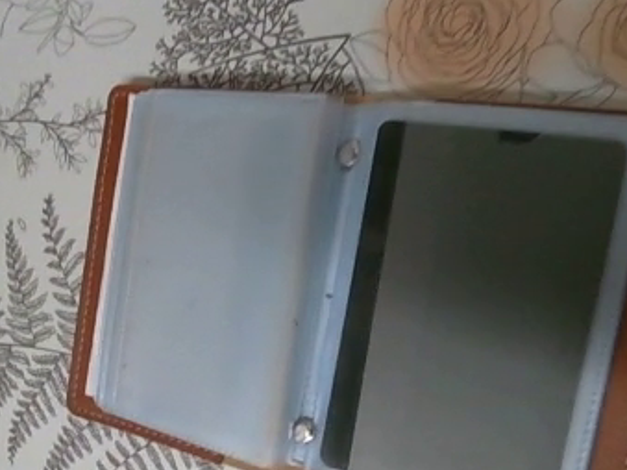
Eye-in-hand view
What distance separates the dark card at (470, 324) from the camera?
Approx. 16.6cm.
whether point (74, 78) is farther from the viewer than the open card holder at (396, 313)
True or false?
True.
the depth at point (283, 250)?
Approx. 18.6cm.
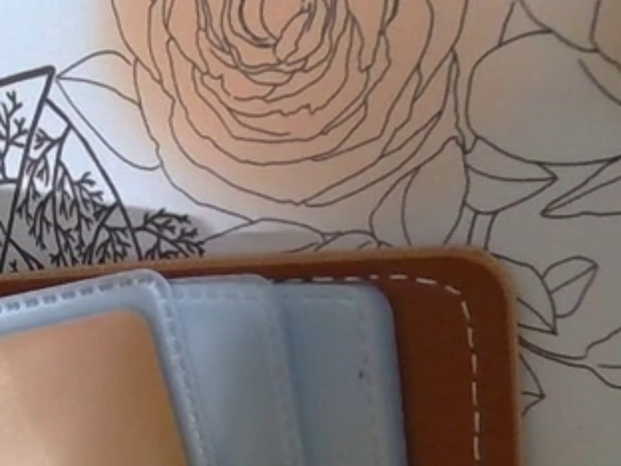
What distance separates point (530, 98) from the camera?
Approx. 7.2cm.
the depth at point (414, 313)?
Approx. 7.9cm.
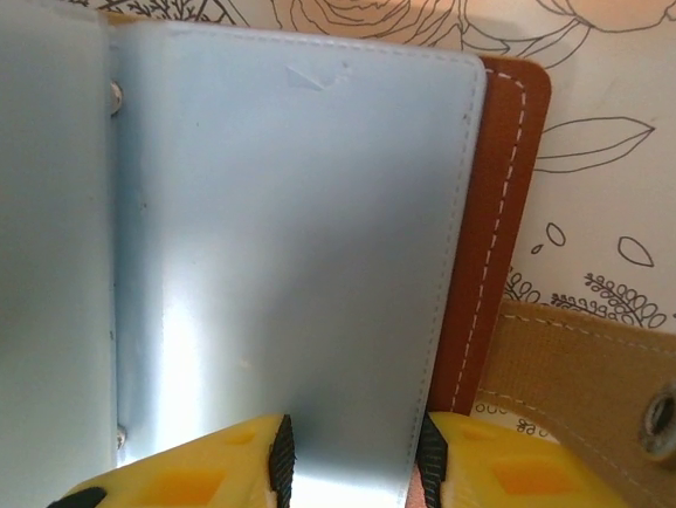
What distance separates point (299, 295) from the camera?
Approx. 8.3cm.
the depth at the card holder at (507, 213)?
Approx. 7.5cm.
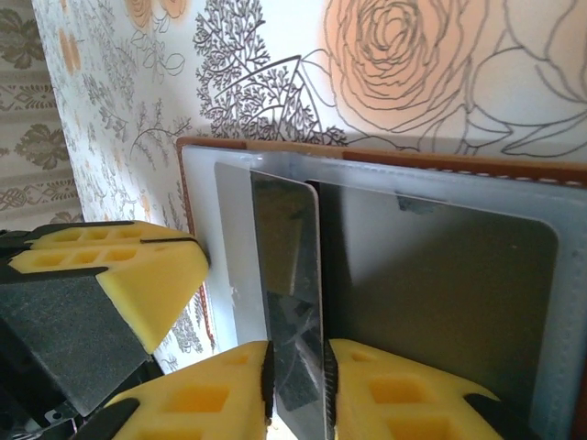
What distance separates point (326, 96) from the camera?
Approx. 8.7cm.
the depth at point (122, 187)?
Approx. 28.2cm.
